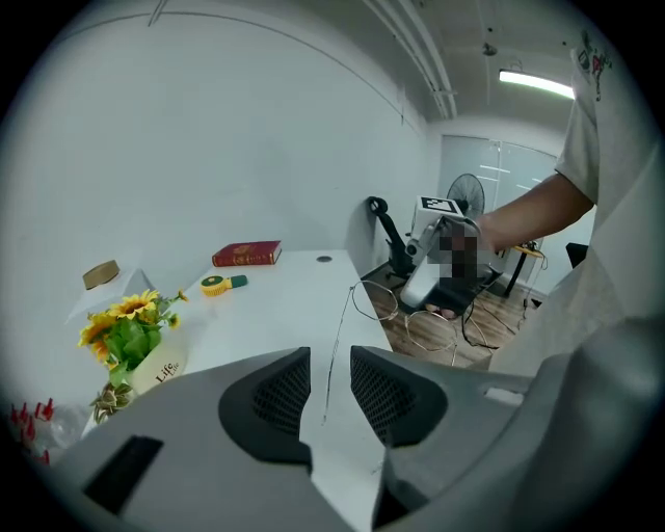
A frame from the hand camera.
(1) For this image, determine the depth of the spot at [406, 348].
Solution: Its depth is about 1093 mm.
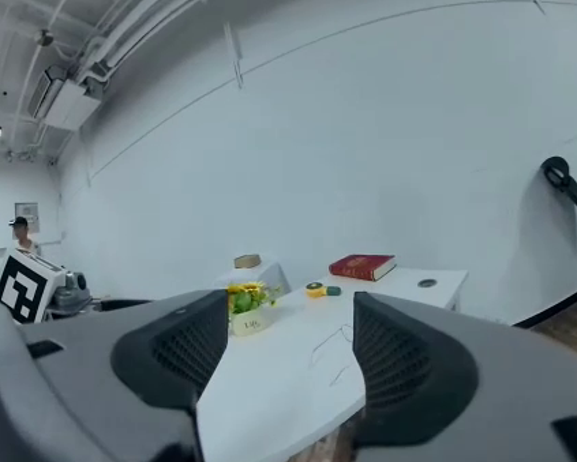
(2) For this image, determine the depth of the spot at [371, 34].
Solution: Its depth is about 897 mm.
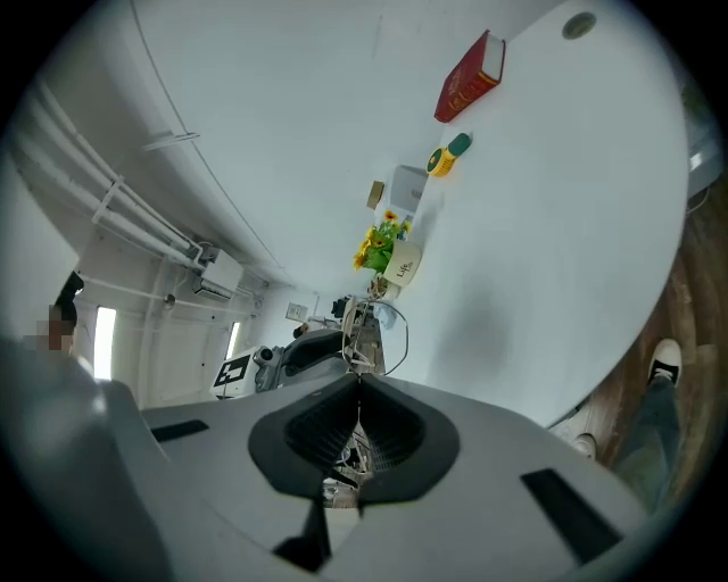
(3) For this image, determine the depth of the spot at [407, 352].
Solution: Its depth is about 376 mm.
